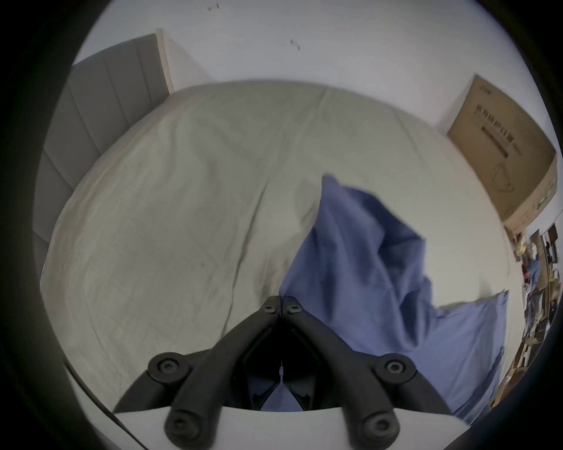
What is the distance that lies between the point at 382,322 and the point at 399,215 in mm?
151

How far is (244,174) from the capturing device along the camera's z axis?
0.698 feet

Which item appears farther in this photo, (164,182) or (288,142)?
(288,142)

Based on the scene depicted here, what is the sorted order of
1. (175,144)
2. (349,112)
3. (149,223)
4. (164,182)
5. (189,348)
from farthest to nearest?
(349,112) → (175,144) → (164,182) → (149,223) → (189,348)

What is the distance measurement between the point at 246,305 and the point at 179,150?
0.902ft

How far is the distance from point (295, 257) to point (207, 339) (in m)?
0.115

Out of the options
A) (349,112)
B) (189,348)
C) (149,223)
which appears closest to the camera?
(189,348)

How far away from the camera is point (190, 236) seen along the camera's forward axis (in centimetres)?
16.5

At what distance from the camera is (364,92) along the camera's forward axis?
0.528 metres

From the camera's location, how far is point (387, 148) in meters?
0.289

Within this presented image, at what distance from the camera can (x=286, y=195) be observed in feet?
0.653

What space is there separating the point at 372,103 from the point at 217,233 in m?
0.722

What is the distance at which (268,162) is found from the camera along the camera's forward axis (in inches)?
8.95

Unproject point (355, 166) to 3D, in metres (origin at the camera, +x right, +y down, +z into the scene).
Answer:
(0.117, -0.094, 0.240)

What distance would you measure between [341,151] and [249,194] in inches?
7.01

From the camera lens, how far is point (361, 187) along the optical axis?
218mm

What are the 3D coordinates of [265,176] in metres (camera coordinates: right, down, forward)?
(-0.021, -0.065, 0.213)

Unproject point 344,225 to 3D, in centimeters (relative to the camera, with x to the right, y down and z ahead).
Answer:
(5.8, 0.0, 14.8)

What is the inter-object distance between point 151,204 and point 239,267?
0.158 meters

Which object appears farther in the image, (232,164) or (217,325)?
(232,164)

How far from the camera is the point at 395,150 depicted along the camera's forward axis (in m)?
0.292

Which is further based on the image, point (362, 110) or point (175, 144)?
point (362, 110)

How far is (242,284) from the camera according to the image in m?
0.145
